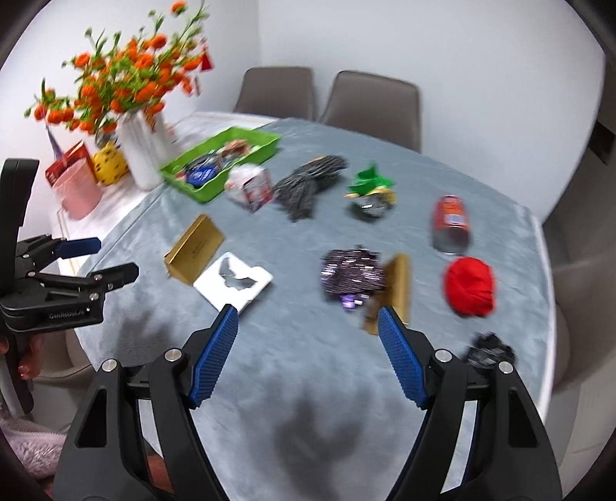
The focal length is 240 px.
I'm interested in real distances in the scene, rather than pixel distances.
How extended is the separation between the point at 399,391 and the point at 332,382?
0.078 m

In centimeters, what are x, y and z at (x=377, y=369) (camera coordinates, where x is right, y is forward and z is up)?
(7.9, 23.7, -13.9)

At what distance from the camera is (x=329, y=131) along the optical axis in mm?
608

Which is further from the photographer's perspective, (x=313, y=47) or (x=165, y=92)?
(x=313, y=47)

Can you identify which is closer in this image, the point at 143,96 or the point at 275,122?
the point at 143,96

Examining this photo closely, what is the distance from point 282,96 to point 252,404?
3.757 ft

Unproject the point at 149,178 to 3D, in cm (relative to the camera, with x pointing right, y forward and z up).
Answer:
(-36.1, 43.6, 15.9)

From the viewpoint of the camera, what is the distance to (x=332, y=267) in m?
0.284

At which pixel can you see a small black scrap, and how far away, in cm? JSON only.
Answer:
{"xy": [487, 348], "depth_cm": 19.2}

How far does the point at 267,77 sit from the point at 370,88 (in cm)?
49.5

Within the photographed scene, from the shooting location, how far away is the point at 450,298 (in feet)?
0.903

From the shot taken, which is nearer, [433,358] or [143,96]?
[433,358]

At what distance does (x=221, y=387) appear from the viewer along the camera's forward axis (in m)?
0.222

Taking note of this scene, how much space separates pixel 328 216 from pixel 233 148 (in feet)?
0.896

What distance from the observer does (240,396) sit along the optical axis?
0.217m

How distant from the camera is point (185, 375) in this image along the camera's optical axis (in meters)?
0.066

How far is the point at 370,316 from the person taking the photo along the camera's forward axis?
10.82 inches

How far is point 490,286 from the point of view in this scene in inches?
9.24
